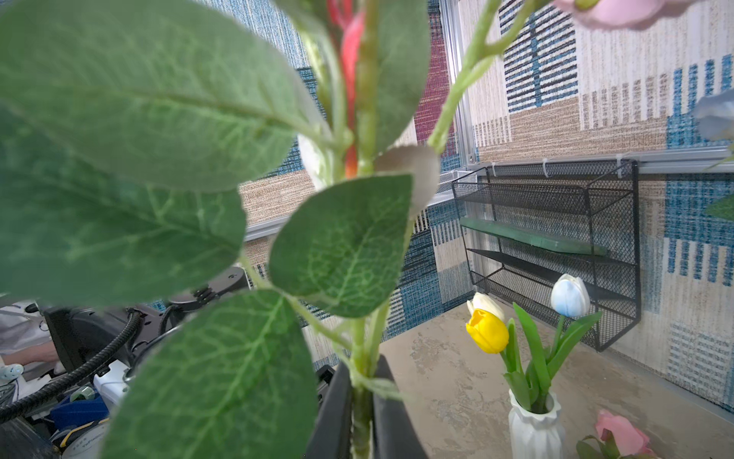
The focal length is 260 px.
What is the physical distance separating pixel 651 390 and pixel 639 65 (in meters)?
0.53

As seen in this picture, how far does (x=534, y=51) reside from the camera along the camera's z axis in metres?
0.55

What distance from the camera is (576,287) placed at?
28.3cm

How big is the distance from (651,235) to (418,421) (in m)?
0.54

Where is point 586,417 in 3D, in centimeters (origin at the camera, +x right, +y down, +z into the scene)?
(39.4, 31.3, 45.4)

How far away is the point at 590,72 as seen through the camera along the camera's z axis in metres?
0.47

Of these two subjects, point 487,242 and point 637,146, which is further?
point 487,242

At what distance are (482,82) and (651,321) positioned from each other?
2.022ft

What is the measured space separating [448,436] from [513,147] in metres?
0.63

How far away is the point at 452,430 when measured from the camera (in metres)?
0.49

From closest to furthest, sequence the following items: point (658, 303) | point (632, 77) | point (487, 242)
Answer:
point (632, 77)
point (658, 303)
point (487, 242)

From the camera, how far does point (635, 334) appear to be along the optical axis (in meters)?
0.53

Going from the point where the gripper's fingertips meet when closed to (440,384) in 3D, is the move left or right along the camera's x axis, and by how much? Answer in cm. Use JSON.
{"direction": "right", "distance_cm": 17.4}

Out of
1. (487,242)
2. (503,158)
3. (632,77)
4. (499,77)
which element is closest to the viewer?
(632,77)

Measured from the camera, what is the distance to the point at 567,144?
54.8 cm

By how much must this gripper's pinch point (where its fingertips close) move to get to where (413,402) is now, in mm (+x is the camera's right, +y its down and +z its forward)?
(109, 299, 458)

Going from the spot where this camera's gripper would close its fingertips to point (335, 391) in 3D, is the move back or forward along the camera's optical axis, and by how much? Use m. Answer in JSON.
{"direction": "back", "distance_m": 0.020}

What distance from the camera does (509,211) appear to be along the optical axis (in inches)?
28.79

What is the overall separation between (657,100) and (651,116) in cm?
2.2

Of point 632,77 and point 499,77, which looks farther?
point 499,77

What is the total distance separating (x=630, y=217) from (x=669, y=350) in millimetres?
248

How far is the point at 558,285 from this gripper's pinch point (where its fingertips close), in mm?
299

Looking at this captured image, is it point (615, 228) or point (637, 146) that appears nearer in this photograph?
point (637, 146)

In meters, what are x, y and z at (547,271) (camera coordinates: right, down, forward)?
(0.468, 0.103, 0.652)

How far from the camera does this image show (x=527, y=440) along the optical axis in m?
0.31

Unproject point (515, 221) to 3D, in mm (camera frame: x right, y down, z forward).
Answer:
(428, -14, 722)

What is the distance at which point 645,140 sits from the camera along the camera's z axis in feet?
1.43
